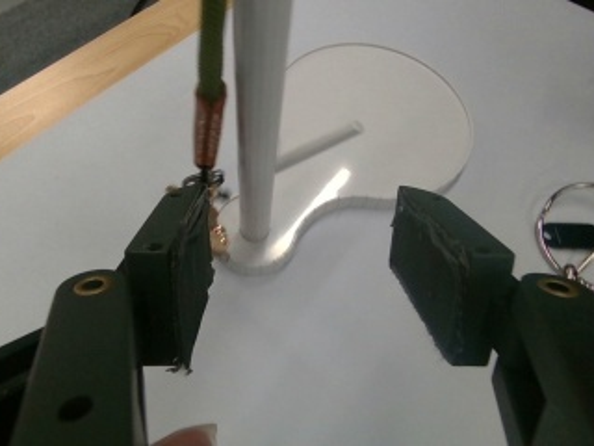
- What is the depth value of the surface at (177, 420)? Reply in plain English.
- The depth of the surface at (177, 420) is 22.4 cm.
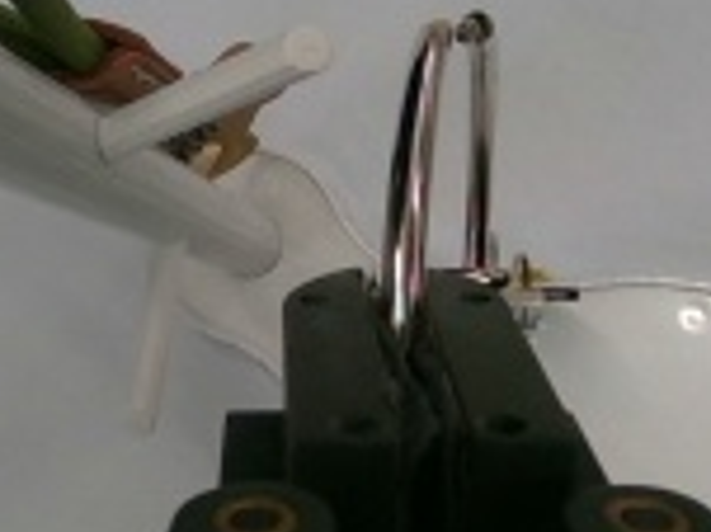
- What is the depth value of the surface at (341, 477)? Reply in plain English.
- The depth of the surface at (341, 477) is 8.1 cm.
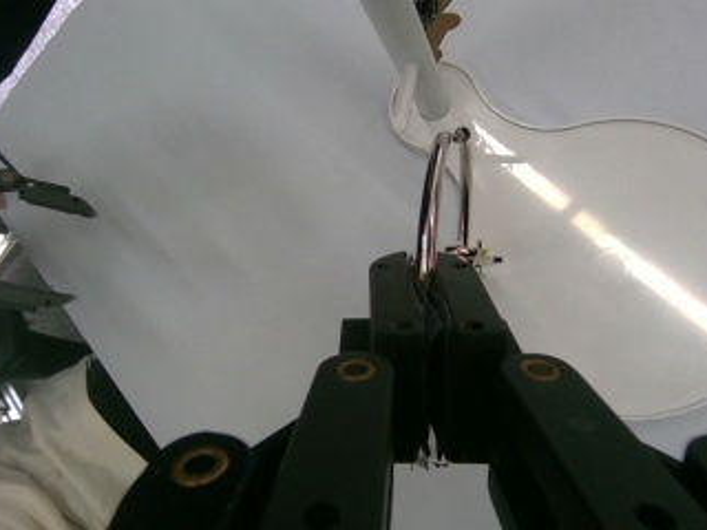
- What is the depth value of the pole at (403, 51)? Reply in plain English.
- The depth of the pole at (403, 51) is 22.7 cm.
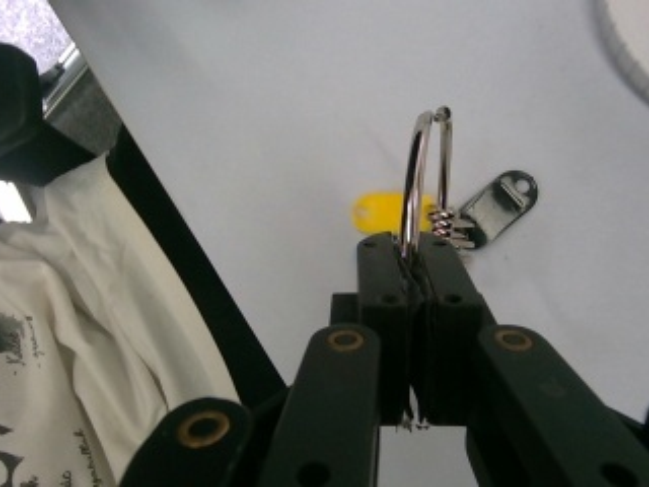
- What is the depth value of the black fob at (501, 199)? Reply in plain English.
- The depth of the black fob at (501, 199) is 20.9 cm.
